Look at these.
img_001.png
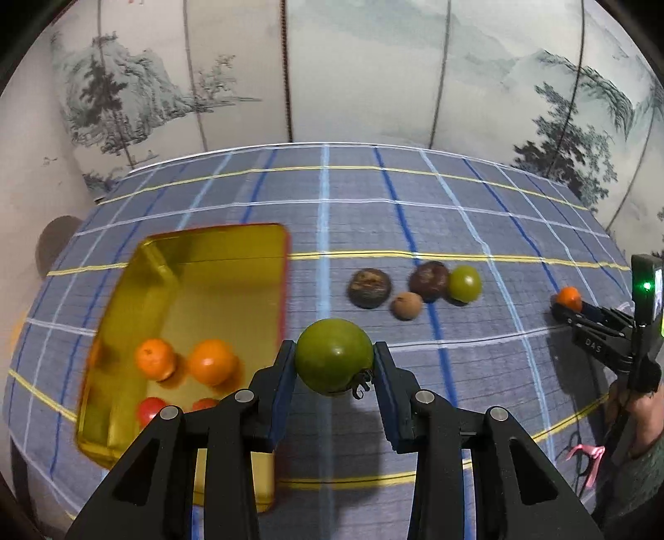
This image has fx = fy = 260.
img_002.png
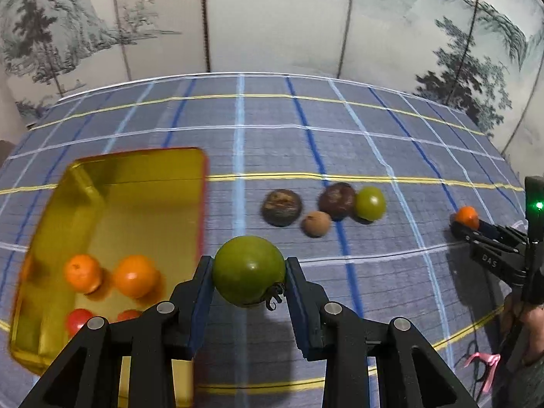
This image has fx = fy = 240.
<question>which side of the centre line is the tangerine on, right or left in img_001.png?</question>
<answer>Left</answer>
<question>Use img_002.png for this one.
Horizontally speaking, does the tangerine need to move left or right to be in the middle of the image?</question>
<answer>Right</answer>
